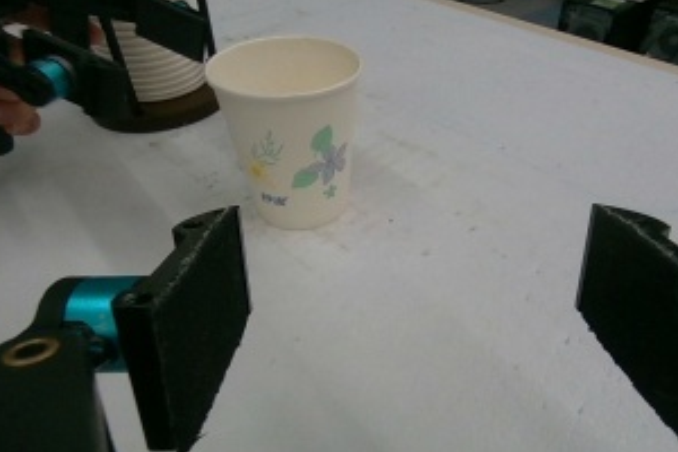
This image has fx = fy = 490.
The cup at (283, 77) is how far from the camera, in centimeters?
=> 26 centimeters from the camera.
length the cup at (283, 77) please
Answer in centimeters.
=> I'd put the cup at (283, 77) at 10 centimeters.
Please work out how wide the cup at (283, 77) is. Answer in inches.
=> My estimate is 2 inches.
